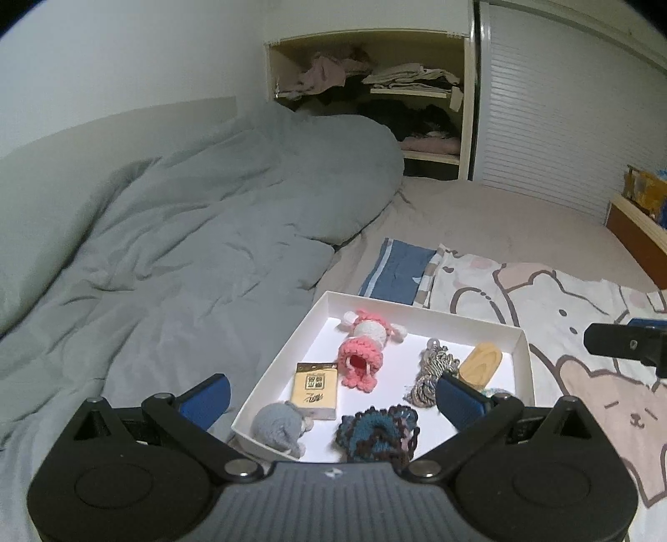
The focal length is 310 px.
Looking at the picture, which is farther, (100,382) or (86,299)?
(86,299)

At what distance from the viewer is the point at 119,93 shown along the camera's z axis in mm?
518

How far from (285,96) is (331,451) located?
1285 mm

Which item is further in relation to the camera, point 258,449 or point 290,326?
point 290,326

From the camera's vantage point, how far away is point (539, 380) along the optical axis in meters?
0.37

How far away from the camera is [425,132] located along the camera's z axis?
1.13 meters

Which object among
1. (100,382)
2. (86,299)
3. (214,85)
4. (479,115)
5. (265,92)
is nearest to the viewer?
(100,382)

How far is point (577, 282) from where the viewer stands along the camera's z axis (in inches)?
21.33

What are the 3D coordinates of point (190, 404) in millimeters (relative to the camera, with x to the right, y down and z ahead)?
(-51, 35, 100)

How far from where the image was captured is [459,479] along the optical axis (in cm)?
5.4

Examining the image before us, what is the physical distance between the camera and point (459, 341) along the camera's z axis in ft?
1.44

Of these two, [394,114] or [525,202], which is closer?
[525,202]

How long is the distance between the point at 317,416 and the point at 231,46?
4.004 feet

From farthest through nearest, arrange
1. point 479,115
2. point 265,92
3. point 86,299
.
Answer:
point 265,92
point 479,115
point 86,299

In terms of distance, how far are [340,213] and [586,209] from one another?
1049 millimetres

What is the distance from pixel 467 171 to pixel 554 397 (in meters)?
0.94

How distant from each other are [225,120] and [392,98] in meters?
0.78

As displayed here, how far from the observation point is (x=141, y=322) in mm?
349

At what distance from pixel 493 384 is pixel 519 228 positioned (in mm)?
619

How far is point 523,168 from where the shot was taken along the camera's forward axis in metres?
0.95

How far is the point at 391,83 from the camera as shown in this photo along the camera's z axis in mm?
955

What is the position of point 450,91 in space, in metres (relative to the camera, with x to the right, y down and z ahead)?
(0.420, -0.774, 0.873)

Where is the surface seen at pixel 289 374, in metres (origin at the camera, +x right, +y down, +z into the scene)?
(-0.057, 0.091, 0.401)
